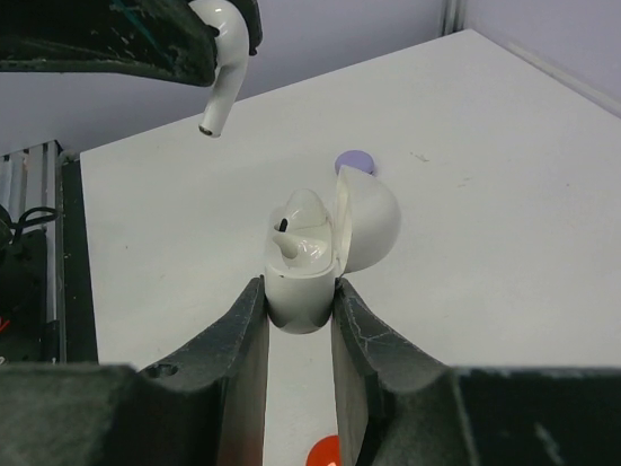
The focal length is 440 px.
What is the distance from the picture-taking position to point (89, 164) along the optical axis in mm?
644

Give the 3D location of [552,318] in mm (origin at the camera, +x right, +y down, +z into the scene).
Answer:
(225, 79, 406)

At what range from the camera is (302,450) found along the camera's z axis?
0.353 m

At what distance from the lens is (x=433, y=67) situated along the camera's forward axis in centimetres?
71.3

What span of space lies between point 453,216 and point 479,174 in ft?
0.262

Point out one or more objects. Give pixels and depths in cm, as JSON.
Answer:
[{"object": "white charging case", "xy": [300, 290], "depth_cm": 11.6}, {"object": "earbud", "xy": [223, 46], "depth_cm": 10.0}]

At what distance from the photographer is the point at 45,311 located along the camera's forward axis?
0.466 metres

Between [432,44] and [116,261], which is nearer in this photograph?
[116,261]

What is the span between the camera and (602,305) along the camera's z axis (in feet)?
1.342

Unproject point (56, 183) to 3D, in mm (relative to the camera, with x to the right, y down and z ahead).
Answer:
(-363, -71, 622)

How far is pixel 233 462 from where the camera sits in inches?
2.71

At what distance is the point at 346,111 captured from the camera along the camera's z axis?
25.90 inches

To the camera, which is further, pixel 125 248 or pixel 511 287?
pixel 125 248

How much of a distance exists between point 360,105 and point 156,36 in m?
0.596

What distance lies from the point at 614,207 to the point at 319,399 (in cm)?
38.6

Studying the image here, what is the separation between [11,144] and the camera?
0.677 metres

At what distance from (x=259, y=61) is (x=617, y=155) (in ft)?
1.766

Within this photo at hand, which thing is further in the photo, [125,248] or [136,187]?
[136,187]
